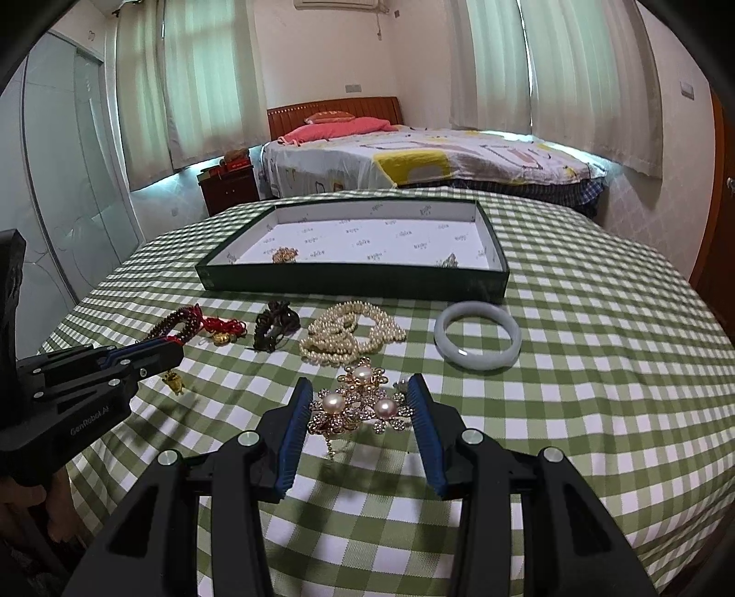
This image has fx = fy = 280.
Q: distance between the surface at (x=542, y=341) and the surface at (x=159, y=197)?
2868 mm
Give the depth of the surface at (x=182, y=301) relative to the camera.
302 mm
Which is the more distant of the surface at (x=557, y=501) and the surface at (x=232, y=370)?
the surface at (x=232, y=370)
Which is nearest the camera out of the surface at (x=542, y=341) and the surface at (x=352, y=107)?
the surface at (x=542, y=341)
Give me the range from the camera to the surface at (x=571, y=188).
912 mm
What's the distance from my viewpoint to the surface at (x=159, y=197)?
1946 mm
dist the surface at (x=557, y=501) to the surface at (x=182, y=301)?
377 mm
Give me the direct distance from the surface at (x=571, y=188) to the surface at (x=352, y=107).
2222 mm
